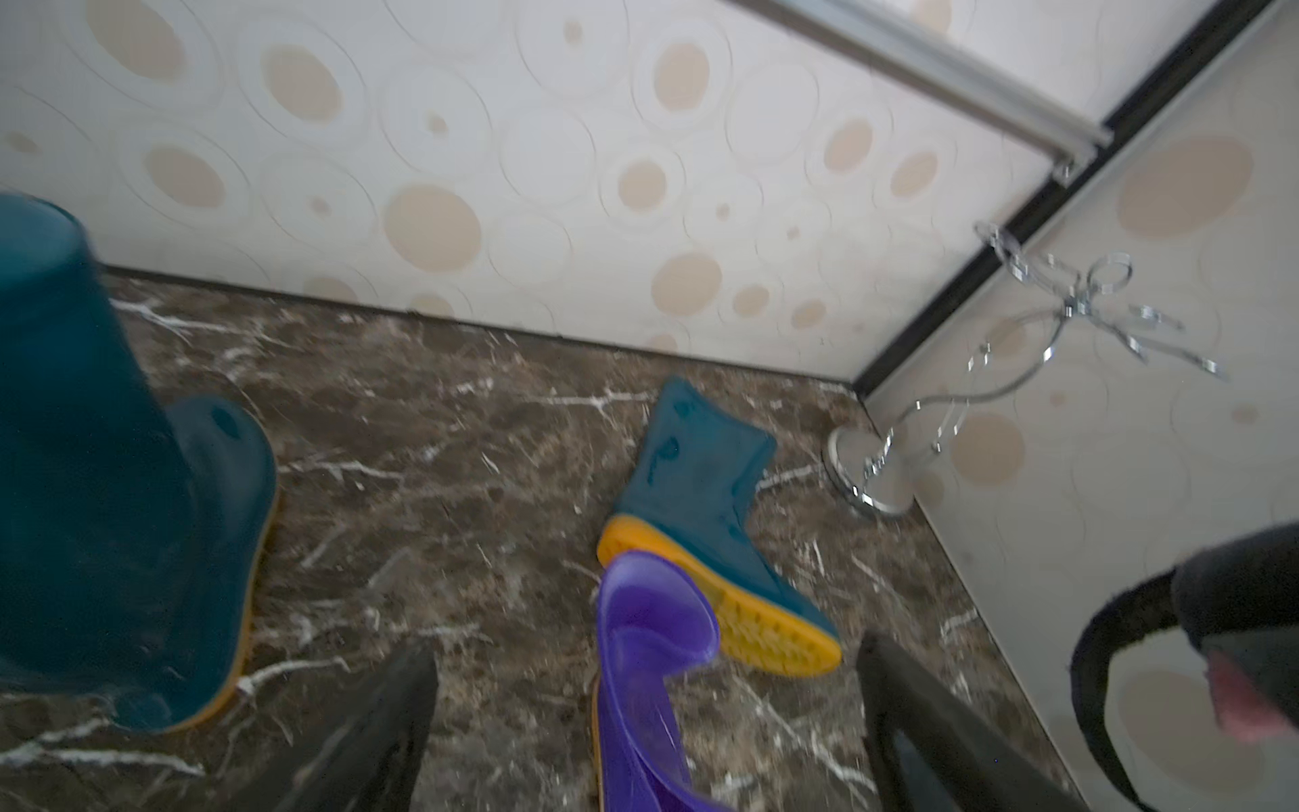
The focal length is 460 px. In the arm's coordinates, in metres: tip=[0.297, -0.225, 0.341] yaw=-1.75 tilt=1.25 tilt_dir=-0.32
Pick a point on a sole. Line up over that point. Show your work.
Sole: pixel (773, 641)
Going straight down, the gripper lands at: (467, 802)
Gap right in the picture ≈ 0.232 m
Gap up in the picture ≈ 0.106 m
Picture right, in the arm's axes = (cos(yaw), sin(yaw)) = (cos(-1.75), sin(-1.75)) = (-0.178, -0.984)
Picture up, in the arm's axes = (-sin(yaw), cos(yaw)) = (0.984, -0.178)
Move = gap right × picture right + gap up × picture up = 0.232 × (-0.178, -0.984) + 0.106 × (0.984, -0.178) = (0.063, -0.247) m
Goal = tip + move = (0.297, -0.225) + (0.063, -0.247) = (0.360, -0.472) m
Distance to move = √(0.063² + (-0.247)²) = 0.255 m
Lined up already (within 0.02 m)? 0.255 ≥ 0.02, so no
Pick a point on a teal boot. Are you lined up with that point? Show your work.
Teal boot: pixel (137, 492)
Going straight down, the gripper lands at: (467, 802)
Gap right in the picture ≈ -0.213 m
Gap up in the picture ≈ 0.108 m
Picture right, in the arm's axes = (cos(yaw), sin(yaw)) = (cos(-1.75), sin(-1.75)) = (-0.178, -0.984)
Picture up, in the arm's axes = (-sin(yaw), cos(yaw)) = (0.984, -0.178)
Move = gap right × picture right + gap up × picture up = -0.213 × (-0.178, -0.984) + 0.108 × (0.984, -0.178) = (0.144, 0.190) m
Goal = tip + move = (0.297, -0.225) + (0.144, 0.190) = (0.441, -0.035) m
Distance to move = √(0.144² + 0.190²) = 0.238 m
Lined up (within 0.02 m)? 0.238 ≥ 0.02, so no
